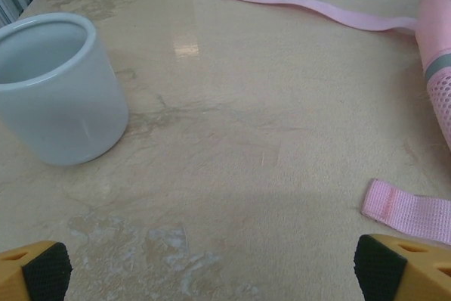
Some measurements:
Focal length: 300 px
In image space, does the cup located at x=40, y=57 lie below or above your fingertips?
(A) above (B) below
A
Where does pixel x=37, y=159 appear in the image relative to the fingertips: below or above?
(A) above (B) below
A
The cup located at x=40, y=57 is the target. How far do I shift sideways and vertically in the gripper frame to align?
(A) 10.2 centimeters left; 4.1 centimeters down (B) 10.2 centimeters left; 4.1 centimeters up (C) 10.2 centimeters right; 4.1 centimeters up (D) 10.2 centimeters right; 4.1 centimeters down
B
